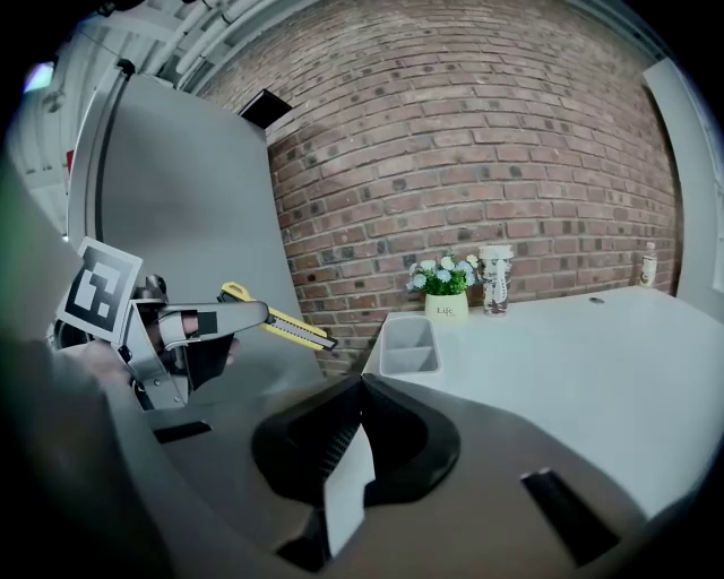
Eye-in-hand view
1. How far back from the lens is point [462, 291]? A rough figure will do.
around 404 mm
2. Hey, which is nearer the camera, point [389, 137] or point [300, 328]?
point [300, 328]
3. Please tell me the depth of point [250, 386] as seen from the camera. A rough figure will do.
around 366 mm
